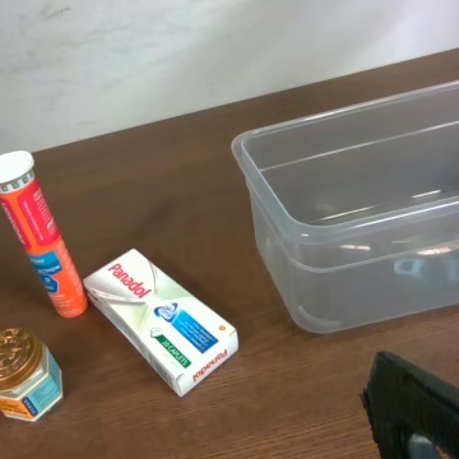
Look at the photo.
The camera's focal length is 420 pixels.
Q1. Does the left side of the frame lie nearer to the slim orange tube seen at (7, 172) than the right side does?
A. yes
B. no
A1. A

Q2. To get the slim orange tube seen at (7, 172) out of the picture by the longest sideways route, do I slide it left or right?
A. left
B. right
A2. B

Q3. If you slide a card upward over the picture from the bottom, which of the little gold-lidded jar seen at (18, 369) or the slim orange tube seen at (7, 172) disappears later?
A. the slim orange tube
B. the little gold-lidded jar
A3. A

